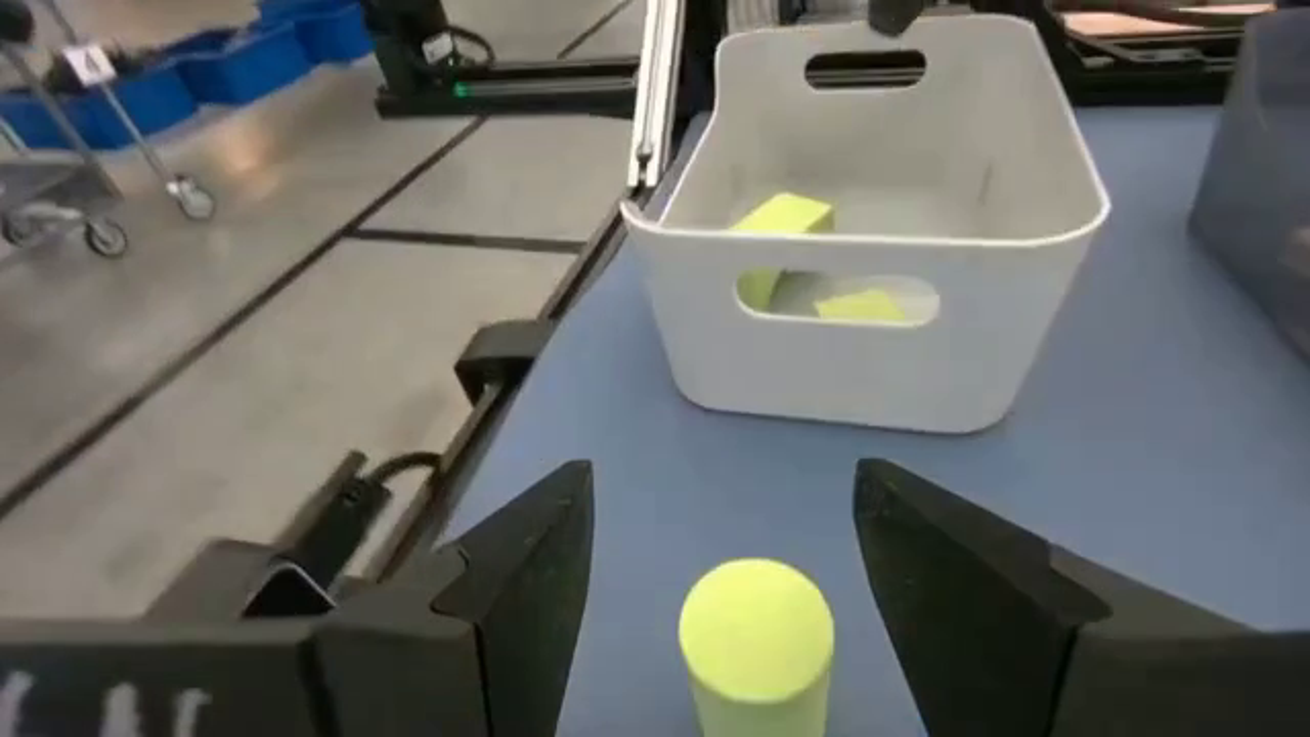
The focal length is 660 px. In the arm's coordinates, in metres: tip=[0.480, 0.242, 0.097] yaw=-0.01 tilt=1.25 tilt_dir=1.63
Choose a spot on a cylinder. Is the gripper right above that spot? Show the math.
Cylinder: at (756, 627)
Where the gripper would land: (743, 601)
Gap right in the picture ≈ 0.002 m
Gap up in the picture ≈ -0.005 m
Picture right, in the arm's axes = (cos(yaw), sin(yaw)) = (cos(-0.01), sin(-0.01)) = (1.000, -0.010)
Picture up, in the arm's axes = (-sin(yaw), cos(yaw)) = (0.010, 1.000)
Move = gap right × picture right + gap up × picture up = 0.002 × (1.000, -0.010) + (-0.005) × (0.010, 1.000) = (0.002, -0.005) m
New position = tip + move = (0.480, 0.242) + (0.002, -0.005) = (0.482, 0.237) m
Distance to move = √(0.002² + (-0.005)²) = 0.005 m
Lined up (within 0.02 m)? 0.005 < 0.02, so yes
